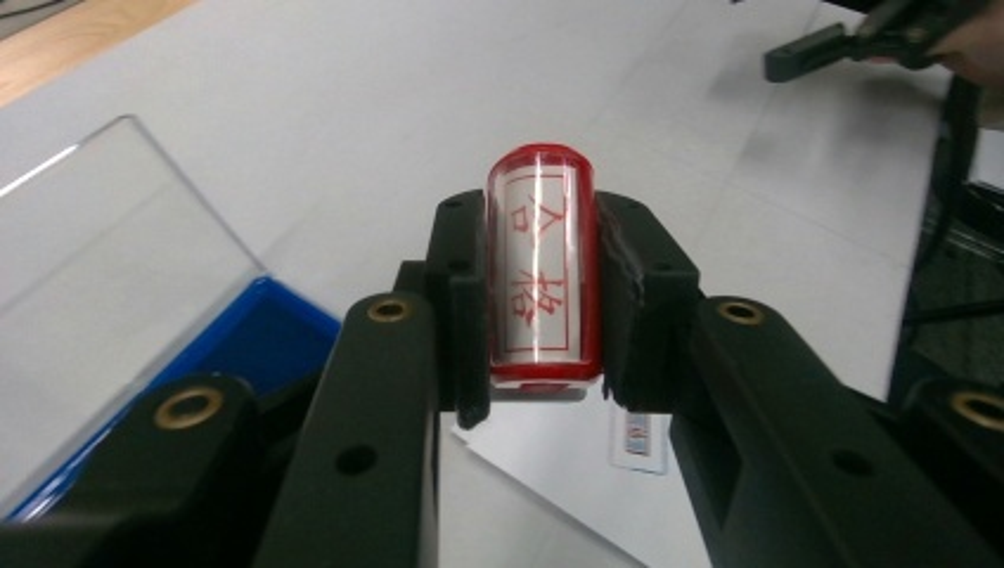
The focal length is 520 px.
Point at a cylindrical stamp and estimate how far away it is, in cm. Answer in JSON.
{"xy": [538, 268], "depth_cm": 10.1}
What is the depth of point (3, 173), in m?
0.277
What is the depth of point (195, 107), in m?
0.311
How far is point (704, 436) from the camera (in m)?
0.079
